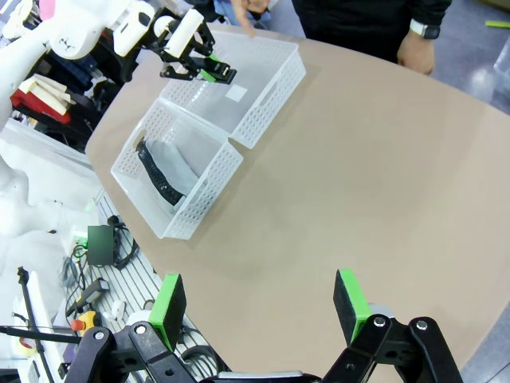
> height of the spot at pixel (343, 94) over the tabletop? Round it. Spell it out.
Zero centimetres.
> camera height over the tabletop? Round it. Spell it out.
Forty-two centimetres.
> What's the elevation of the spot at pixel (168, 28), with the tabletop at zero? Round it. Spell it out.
Twenty-five centimetres.
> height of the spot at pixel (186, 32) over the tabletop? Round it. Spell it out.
Twenty-three centimetres.
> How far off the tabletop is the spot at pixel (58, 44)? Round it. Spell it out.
Thirty-six centimetres.
